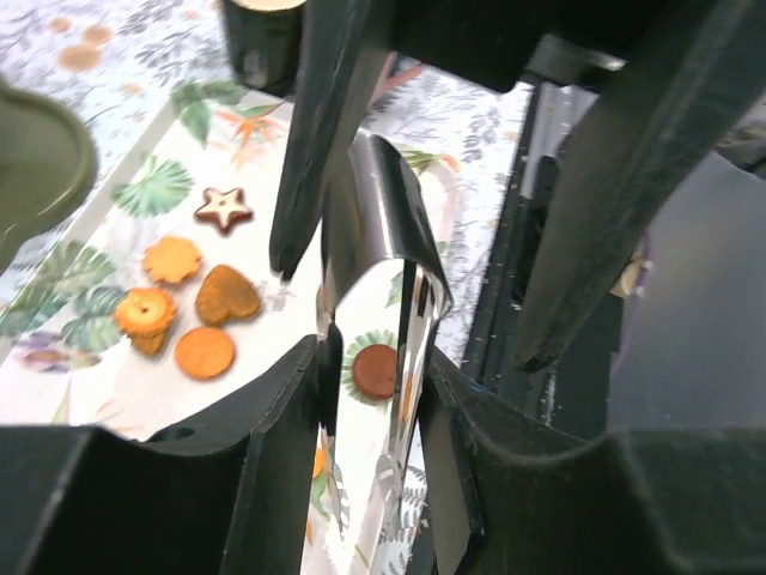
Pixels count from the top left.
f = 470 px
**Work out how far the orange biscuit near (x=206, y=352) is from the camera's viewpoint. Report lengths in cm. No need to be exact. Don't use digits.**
Thirty-six centimetres.

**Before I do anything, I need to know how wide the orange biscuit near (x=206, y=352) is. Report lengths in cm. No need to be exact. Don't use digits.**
Four centimetres.

